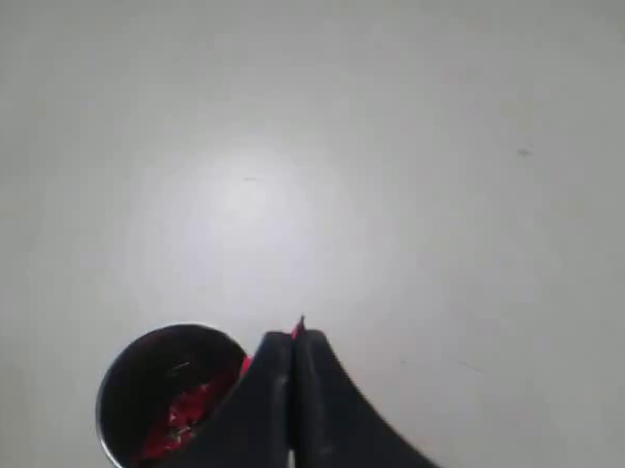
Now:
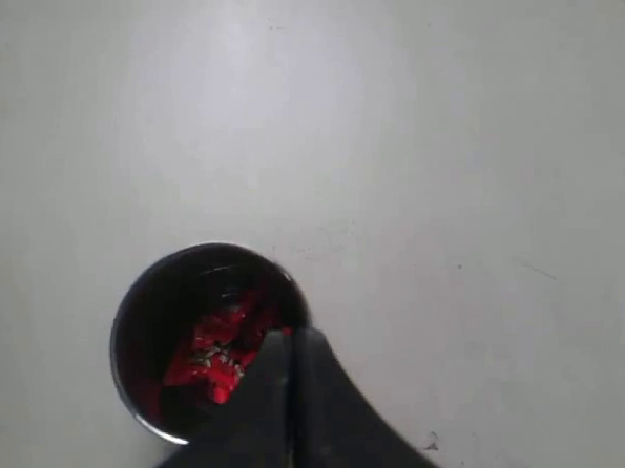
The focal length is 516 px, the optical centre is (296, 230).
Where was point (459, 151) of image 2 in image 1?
[403, 270]
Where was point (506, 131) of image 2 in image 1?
[442, 255]
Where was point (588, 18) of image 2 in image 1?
[505, 172]
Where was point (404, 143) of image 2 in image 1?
[359, 262]
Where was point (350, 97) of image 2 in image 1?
[316, 227]
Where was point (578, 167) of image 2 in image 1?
[501, 284]
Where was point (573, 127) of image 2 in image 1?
[495, 253]
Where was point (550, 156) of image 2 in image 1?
[478, 276]
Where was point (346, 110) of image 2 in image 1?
[312, 237]
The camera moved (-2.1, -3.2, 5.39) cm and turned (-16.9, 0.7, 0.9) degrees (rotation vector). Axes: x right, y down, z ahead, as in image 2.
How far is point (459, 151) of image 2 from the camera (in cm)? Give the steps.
Same point in image 1: (403, 270)
Lens distortion: small
Without the rotation = (403, 270) rotated by (16.9, -0.7, -0.9) degrees = (398, 114)
Disparity in x = 398 - 459 = -61 px
Pixels from centre = 398 - 296 = 102 px
Depth = (focal length * move right - pixels from centre * move ahead) / disparity = (516 * (-2.1) - 102 * 5.39) / (-61) = (-1083.6 - 549.78) / (-61) = -1633.38 / (-61) = 26.8 cm
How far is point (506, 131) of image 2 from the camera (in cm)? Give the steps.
Same point in image 1: (442, 255)
Lens distortion: small
Without the rotation = (442, 255) rotated by (16.9, -0.7, -0.9) degrees = (439, 98)
Disparity in x = 439 - 506 = -67 px
Pixels from centre = 439 - 296 = 143 px
Depth = (focal length * move right - pixels from centre * move ahead) / disparity = (516 * (-2.1) - 143 * 5.39) / (-67) = (-1083.6 - 770.77) / (-67) = -1854.37 / (-67) = 27.7 cm
